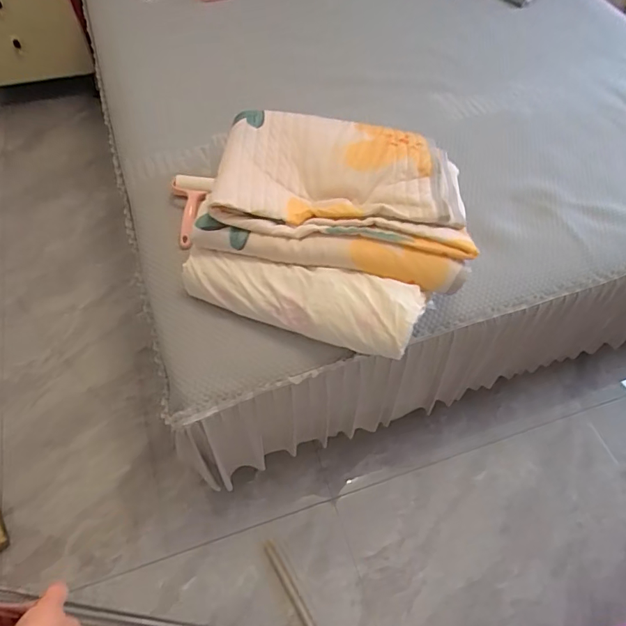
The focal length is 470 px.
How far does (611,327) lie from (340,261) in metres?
0.794

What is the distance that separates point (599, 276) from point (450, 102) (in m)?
0.545

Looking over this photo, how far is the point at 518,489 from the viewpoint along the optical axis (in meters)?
1.229

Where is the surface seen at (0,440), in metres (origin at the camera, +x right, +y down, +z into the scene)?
(-0.837, 0.343, 1.255)

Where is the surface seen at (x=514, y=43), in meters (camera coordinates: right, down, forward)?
(0.520, -0.697, 1.212)

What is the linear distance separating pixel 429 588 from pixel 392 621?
11.5 cm

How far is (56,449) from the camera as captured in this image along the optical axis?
3.950 feet

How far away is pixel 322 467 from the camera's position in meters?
1.249

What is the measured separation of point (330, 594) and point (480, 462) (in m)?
0.513

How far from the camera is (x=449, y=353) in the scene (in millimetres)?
974

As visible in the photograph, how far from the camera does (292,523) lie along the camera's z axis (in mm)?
1167

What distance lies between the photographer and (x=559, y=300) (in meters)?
0.972

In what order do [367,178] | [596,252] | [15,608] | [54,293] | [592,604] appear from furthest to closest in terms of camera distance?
[54,293], [592,604], [596,252], [367,178], [15,608]

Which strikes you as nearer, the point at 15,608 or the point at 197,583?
the point at 15,608

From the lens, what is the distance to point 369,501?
1191 millimetres

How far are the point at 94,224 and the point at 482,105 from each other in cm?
122.0

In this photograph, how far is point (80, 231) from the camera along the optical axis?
60.71 inches

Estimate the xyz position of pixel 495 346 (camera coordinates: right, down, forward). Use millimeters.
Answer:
(397, 73, 1018)

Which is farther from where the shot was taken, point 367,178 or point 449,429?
point 449,429

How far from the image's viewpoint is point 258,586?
1079 millimetres

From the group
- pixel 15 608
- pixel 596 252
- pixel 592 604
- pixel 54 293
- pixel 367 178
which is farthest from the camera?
pixel 54 293

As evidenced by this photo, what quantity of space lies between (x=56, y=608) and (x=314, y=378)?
48.2 cm
